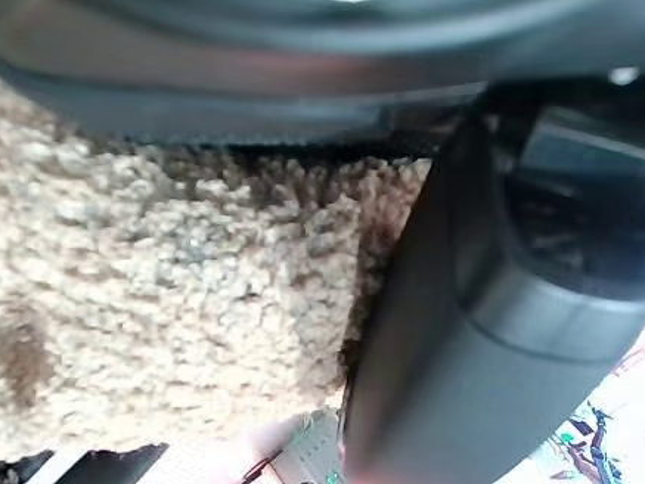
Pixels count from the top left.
How far is the spot at pixel <80, 399> from me, looking through this camera?
0.083 m

What is the distance between the camera and the spot at pixel <25, 176>?
0.077 m

please estimate depth for the spot at pixel <369, 462>
0.081 m

Would you say the spot at pixel <176, 415> lies more than 0.063 m from where the camera is? (Y/N)
Y

Next, the distance between the spot at pixel <80, 399> and the spot at pixel <369, 462>.
0.056 m

Distance of the spot at pixel <323, 357> from the lens?
0.082 m

